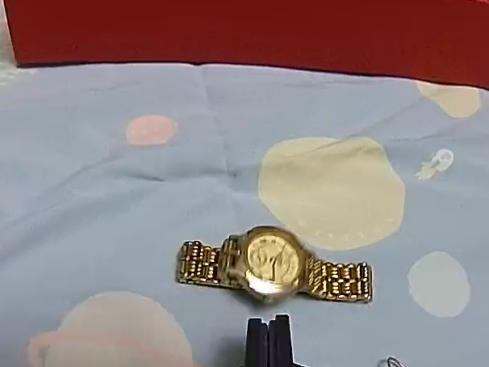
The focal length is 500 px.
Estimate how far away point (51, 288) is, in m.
0.14
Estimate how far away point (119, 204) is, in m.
0.16
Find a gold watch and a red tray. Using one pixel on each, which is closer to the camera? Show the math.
Gold watch: at (262, 260), depth ≈ 14.6 cm
Red tray: at (441, 9), depth ≈ 18.5 cm
Depths: 14.6 < 18.5
Closer: gold watch
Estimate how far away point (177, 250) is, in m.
0.15
